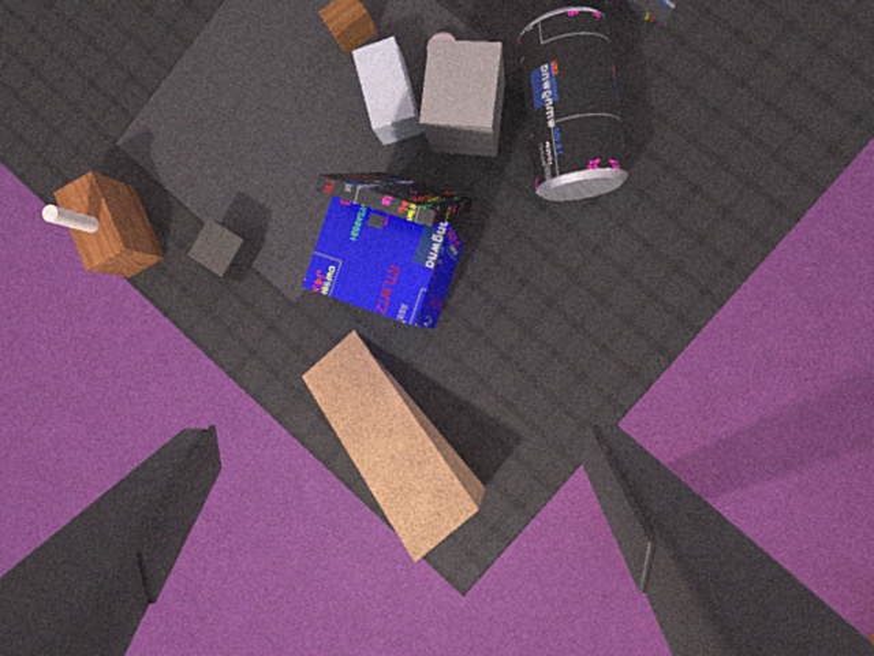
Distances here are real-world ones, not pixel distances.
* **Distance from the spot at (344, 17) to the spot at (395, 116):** 9 cm
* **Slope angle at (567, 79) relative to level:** 8°
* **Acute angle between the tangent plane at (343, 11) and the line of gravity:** 90°
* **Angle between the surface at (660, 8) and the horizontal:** 30°
